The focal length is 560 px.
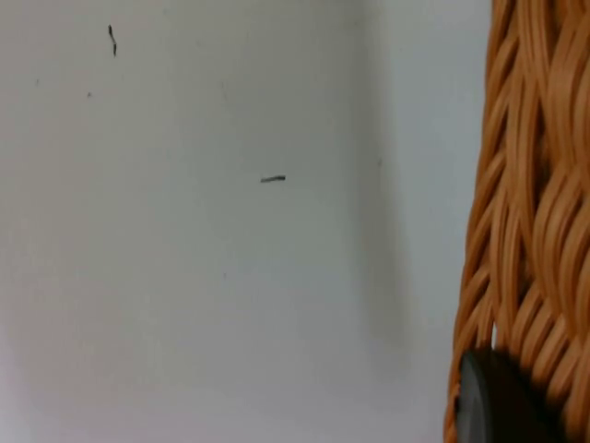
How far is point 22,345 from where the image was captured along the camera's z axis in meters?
0.260

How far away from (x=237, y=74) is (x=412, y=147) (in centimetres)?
11.6

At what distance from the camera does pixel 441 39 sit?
34.4 cm

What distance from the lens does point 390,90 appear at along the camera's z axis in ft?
1.089

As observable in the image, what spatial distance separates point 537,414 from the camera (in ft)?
0.374

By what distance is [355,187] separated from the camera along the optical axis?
1.073 ft

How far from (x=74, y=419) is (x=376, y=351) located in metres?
0.170

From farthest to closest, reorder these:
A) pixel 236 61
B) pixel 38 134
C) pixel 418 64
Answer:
pixel 418 64
pixel 236 61
pixel 38 134

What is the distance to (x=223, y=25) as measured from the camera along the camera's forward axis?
0.286 metres

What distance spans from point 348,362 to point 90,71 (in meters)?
0.208

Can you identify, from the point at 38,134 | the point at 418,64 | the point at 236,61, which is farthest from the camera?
the point at 418,64

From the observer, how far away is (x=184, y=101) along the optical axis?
0.924 feet

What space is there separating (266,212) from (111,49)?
0.110 meters

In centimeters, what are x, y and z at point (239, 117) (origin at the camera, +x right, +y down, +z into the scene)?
(-3.1, -5.9, 29.4)

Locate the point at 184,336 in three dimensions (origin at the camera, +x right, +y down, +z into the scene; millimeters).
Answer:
(-59, 54, 291)

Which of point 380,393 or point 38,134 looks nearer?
point 38,134

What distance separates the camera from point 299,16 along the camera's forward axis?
11.98 inches

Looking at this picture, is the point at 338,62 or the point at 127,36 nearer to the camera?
the point at 127,36

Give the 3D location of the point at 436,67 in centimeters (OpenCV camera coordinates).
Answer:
(8.3, -9.9, 34.4)

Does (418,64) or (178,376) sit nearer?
(178,376)

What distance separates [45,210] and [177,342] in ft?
0.296

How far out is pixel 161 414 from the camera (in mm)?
289

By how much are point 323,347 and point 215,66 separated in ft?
0.540
